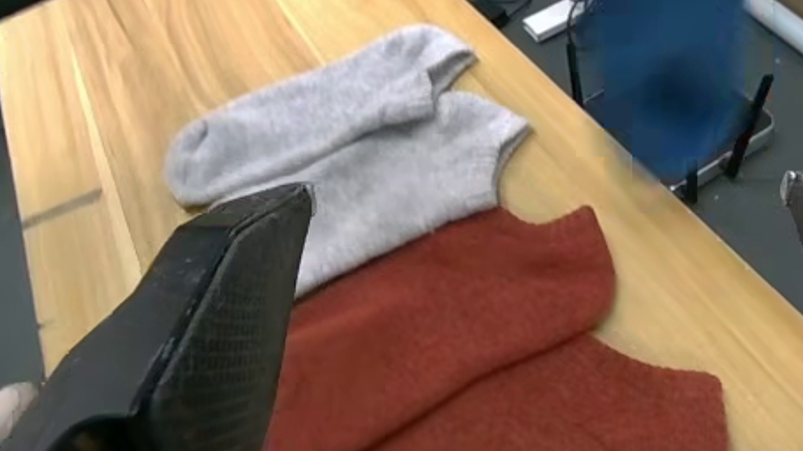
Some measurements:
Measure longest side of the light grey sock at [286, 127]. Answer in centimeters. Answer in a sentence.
Judging from the image, the light grey sock at [286, 127] is about 18.7 cm long.
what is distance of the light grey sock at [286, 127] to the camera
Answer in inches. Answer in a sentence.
The distance between the lens and the light grey sock at [286, 127] is 15.5 in.
